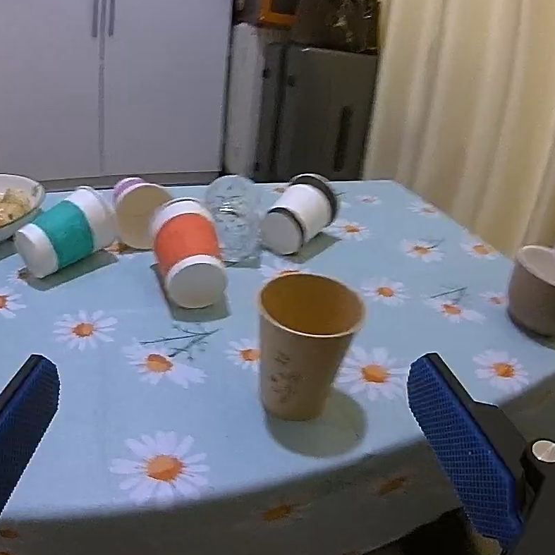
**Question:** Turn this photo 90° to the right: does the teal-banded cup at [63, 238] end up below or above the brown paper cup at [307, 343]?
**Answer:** above

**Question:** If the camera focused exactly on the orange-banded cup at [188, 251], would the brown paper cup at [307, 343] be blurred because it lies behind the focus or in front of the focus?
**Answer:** in front of the focus

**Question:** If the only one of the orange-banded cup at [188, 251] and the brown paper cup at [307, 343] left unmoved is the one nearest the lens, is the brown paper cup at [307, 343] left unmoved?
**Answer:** yes

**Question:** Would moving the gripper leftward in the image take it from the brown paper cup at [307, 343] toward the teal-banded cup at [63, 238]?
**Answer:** yes

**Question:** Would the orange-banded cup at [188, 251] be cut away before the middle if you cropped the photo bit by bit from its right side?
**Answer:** no

